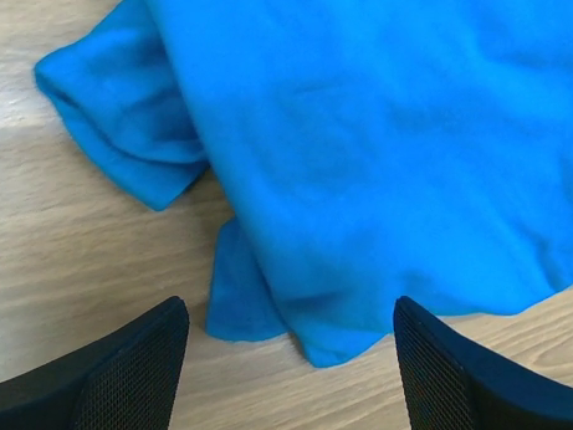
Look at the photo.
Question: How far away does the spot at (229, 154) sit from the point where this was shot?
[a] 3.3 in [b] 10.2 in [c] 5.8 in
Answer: [c] 5.8 in

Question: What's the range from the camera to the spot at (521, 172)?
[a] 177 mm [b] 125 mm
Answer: [a] 177 mm

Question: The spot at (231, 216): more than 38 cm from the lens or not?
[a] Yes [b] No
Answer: [b] No

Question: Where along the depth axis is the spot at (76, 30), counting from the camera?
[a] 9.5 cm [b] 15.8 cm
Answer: [b] 15.8 cm

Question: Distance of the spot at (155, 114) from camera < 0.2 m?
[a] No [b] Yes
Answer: [b] Yes

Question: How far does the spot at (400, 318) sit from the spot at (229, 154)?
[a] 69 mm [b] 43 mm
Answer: [a] 69 mm

